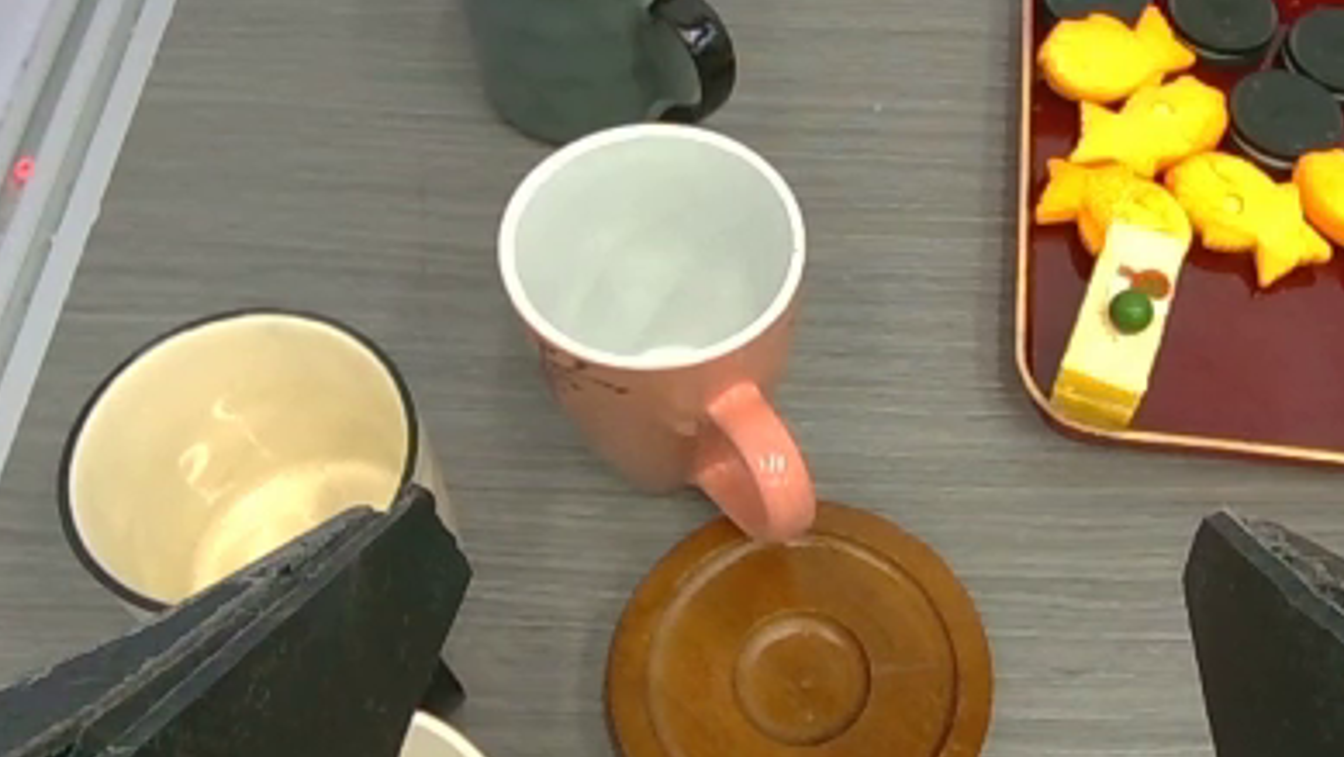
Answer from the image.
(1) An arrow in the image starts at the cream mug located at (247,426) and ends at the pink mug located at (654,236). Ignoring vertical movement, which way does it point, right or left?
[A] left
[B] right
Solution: B
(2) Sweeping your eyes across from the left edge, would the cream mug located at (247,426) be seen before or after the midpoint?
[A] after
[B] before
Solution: B
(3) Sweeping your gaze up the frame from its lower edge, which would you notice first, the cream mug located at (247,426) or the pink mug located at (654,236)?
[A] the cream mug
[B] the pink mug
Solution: A
